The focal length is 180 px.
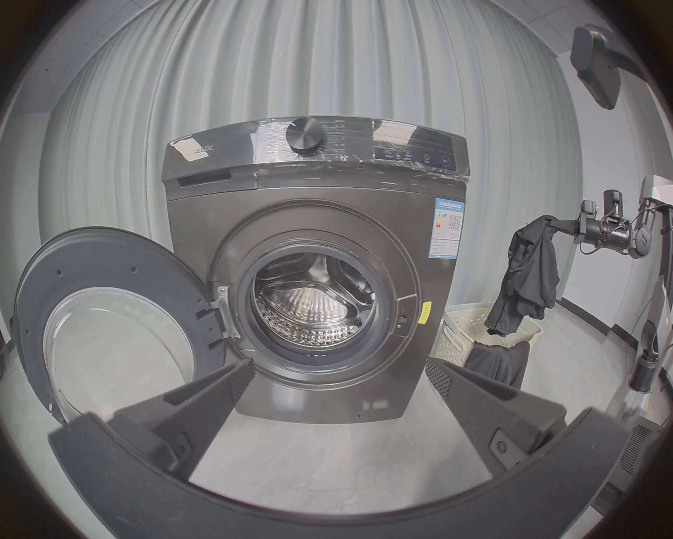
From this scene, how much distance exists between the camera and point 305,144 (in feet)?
0.778

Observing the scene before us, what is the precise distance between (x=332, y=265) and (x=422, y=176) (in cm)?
41.5

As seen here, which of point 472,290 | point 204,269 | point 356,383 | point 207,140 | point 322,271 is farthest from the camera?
point 472,290

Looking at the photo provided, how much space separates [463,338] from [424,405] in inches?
13.41

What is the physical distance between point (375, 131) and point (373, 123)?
16 millimetres

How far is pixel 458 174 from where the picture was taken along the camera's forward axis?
0.260m

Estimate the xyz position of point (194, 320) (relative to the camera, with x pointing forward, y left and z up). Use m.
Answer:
(0.282, 0.268, -0.097)

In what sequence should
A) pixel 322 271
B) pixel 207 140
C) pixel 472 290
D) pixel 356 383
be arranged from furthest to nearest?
pixel 472 290 → pixel 322 271 → pixel 356 383 → pixel 207 140

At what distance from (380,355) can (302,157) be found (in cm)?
44.1

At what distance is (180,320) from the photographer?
26.1 cm

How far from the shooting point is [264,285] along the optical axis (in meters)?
0.664

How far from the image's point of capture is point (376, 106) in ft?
2.057

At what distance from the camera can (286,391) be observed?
445 mm

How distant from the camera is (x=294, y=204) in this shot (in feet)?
0.960

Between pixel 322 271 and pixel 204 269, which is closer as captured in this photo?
pixel 204 269

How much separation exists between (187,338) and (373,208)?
16.47 inches

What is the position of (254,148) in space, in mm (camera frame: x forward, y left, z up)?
(247, 132, 194)

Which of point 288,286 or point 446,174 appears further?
point 288,286

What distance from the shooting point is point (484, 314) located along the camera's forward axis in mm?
654

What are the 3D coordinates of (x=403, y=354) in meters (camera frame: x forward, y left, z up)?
(0.403, -0.164, -0.209)

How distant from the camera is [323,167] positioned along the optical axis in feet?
0.865

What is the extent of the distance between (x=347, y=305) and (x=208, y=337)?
49.0cm

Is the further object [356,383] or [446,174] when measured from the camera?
[356,383]
